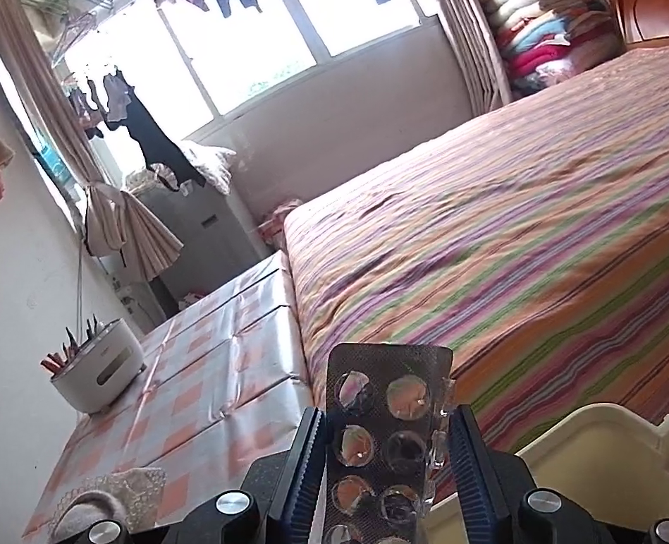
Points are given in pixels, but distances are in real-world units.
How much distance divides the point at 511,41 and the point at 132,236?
2398mm

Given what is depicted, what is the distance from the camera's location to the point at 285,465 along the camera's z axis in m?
0.09

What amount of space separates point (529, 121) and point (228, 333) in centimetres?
96.3

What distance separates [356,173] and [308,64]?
809mm

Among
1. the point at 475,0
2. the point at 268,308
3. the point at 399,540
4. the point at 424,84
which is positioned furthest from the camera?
the point at 424,84

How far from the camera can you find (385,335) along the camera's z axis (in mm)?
442

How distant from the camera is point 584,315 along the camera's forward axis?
0.33 m

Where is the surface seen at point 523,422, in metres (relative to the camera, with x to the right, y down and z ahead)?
(0.159, 0.126, 0.327)

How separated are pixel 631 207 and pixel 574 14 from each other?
2.20 meters

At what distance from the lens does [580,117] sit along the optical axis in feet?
2.87

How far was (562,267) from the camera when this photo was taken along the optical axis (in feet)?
1.22

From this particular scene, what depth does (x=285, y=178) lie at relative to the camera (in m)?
2.72

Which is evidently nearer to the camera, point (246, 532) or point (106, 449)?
point (246, 532)

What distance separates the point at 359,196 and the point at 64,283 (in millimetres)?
1098

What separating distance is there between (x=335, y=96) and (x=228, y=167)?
835 mm

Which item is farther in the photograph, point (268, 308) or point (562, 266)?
point (268, 308)

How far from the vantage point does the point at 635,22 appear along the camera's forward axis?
155.3 centimetres

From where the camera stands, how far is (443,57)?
2650mm

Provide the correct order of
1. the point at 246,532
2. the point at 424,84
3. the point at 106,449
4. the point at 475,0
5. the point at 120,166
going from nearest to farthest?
the point at 246,532, the point at 106,449, the point at 120,166, the point at 475,0, the point at 424,84

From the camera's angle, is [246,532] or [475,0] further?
[475,0]

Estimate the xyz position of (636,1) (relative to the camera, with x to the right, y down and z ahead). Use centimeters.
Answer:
(146.3, -146.1, 149.3)

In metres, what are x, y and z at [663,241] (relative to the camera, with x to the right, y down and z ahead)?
(0.318, -0.039, 0.336)

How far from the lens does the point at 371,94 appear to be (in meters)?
2.67
